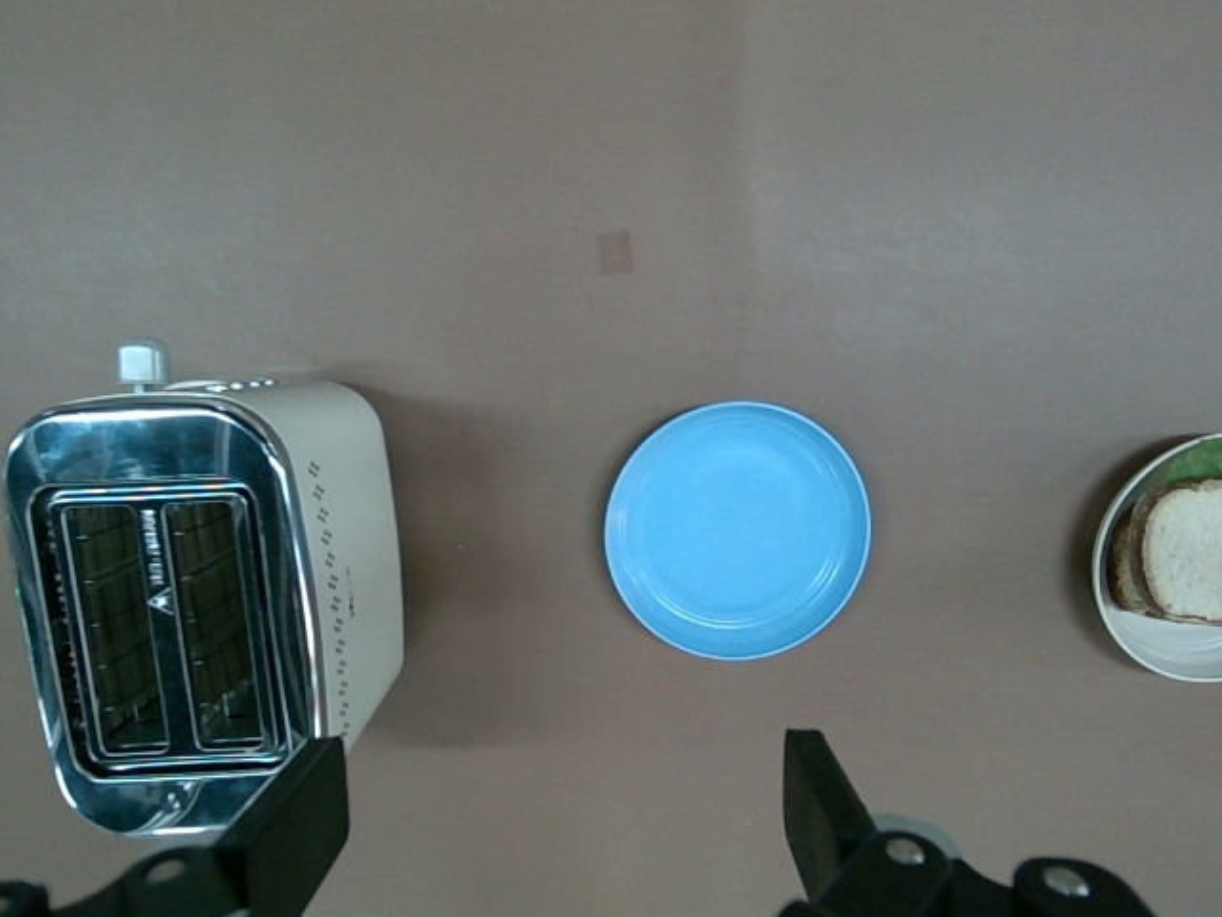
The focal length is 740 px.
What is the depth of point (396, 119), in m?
0.520
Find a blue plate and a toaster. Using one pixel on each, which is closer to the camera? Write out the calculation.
Blue plate: at (739, 505), depth ≈ 56.4 cm
Toaster: at (205, 539), depth ≈ 40.7 cm
Compare the depths: 40.7 < 56.4
Closer to the camera: toaster
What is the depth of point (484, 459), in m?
0.562
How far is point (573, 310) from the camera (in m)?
0.545
